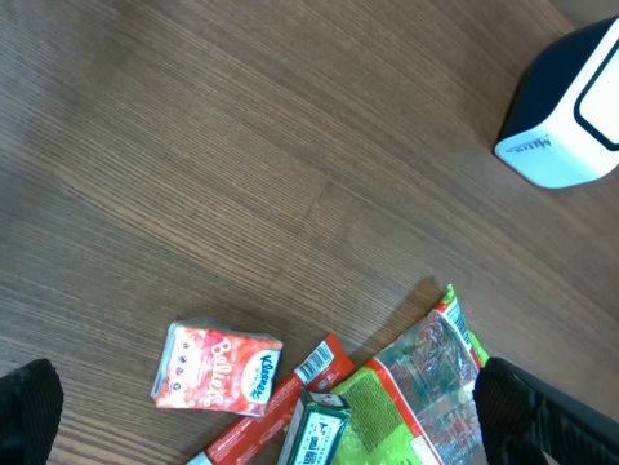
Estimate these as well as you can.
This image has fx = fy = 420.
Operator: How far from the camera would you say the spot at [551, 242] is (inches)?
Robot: Looks like 17.2 inches.
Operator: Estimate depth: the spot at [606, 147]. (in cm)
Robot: I'd estimate 36.8 centimetres.
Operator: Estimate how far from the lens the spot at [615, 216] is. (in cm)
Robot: Close to 48.3 centimetres.
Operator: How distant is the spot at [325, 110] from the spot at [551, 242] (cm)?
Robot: 27.3 centimetres
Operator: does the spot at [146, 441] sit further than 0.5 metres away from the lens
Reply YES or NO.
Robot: NO
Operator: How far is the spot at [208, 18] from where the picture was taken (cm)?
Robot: I'd estimate 28.5 centimetres.
